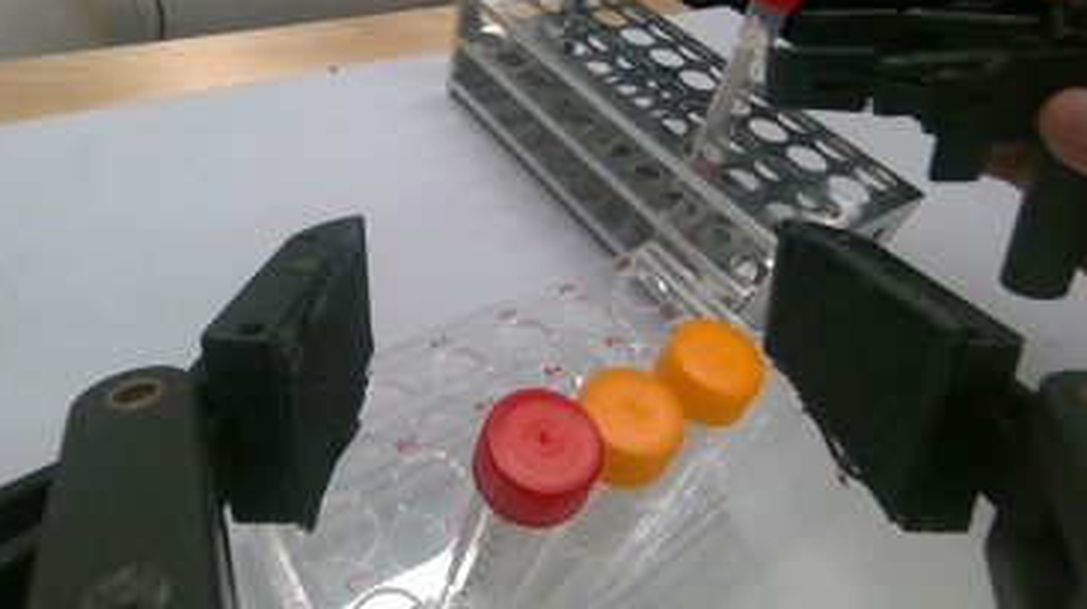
Operator: Counting pixel columns from the left edge, does the orange-capped tube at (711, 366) come before the middle column? Return JSON.
Robot: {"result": "no"}
Operator: Would the red cap at (539, 450) have to shift right in the image to move horizontally toward the orange-capped tube? Return JSON.
Robot: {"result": "yes"}
